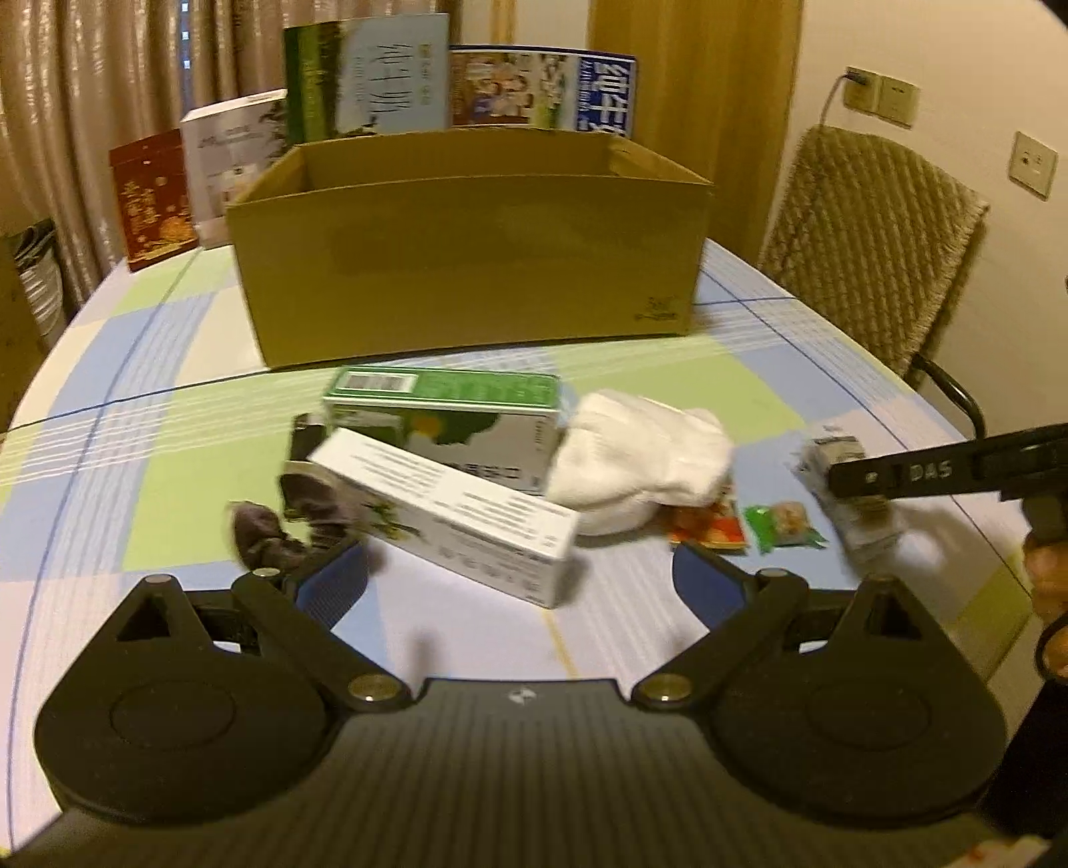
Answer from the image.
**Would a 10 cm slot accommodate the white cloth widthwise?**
Yes

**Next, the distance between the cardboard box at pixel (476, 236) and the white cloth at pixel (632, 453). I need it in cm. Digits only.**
17.9

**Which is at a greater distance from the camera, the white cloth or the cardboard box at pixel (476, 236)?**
cardboard box

